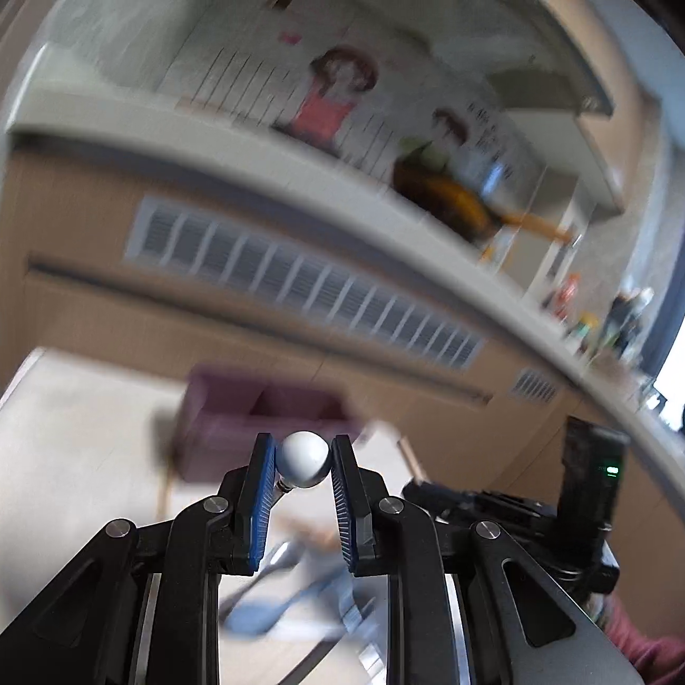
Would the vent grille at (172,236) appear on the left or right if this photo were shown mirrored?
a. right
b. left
a.
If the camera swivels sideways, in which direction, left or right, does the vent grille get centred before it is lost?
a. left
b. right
a.
